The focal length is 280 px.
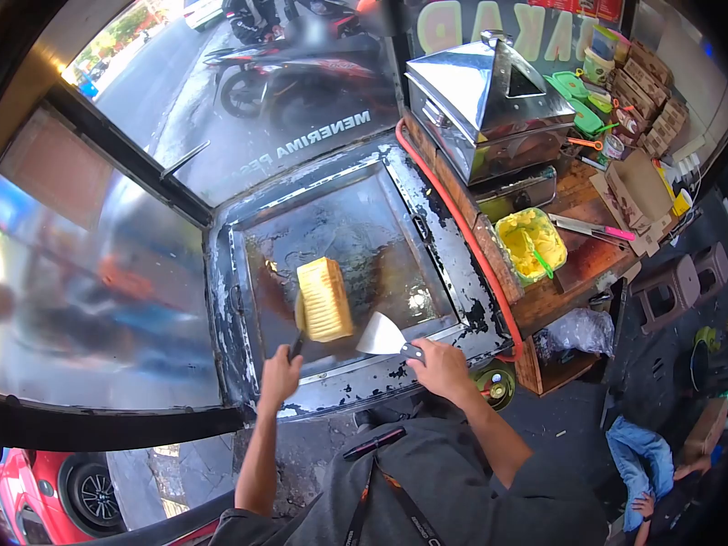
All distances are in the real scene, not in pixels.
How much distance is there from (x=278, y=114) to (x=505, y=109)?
1.974 meters

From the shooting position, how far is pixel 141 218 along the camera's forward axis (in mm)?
725

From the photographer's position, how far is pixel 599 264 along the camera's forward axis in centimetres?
53.2

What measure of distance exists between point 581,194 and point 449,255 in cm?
48.0

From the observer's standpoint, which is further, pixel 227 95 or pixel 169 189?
pixel 227 95

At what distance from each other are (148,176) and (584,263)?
3.819 ft

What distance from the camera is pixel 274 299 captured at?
2.367 ft

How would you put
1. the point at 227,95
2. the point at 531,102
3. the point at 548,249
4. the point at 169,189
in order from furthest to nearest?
the point at 227,95 → the point at 169,189 → the point at 548,249 → the point at 531,102

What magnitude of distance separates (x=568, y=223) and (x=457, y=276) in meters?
0.351

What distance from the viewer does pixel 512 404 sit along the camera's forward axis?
118.4cm

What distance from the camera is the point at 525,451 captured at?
0.305 meters

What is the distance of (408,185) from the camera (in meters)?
0.735

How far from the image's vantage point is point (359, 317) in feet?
2.143

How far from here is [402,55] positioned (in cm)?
54.7

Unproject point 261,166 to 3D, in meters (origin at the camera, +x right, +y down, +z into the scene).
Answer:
(-0.308, -0.324, 0.766)

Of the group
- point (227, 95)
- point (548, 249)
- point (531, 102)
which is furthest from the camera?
point (227, 95)

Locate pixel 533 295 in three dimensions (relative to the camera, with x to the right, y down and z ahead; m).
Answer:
(0.392, 0.054, 0.560)

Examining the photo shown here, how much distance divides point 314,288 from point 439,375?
1.104 ft

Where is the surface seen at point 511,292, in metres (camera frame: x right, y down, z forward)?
(0.297, 0.039, 0.506)

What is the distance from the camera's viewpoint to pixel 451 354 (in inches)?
16.60

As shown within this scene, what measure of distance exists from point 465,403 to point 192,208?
885mm

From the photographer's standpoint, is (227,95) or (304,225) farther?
(227,95)
